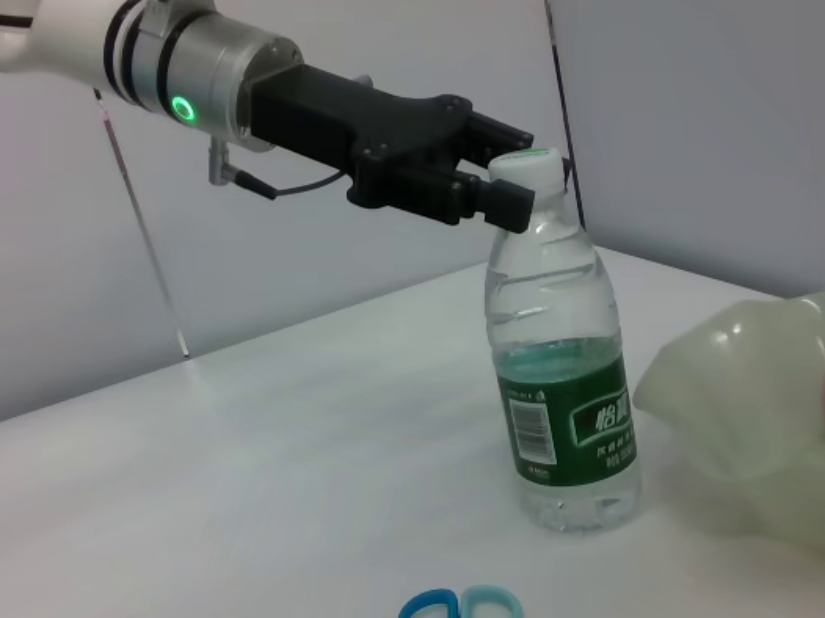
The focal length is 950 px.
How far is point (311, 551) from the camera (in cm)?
49.3
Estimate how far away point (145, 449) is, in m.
0.672
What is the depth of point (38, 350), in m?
0.821
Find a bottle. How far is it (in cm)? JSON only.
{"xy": [548, 289], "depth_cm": 41.4}
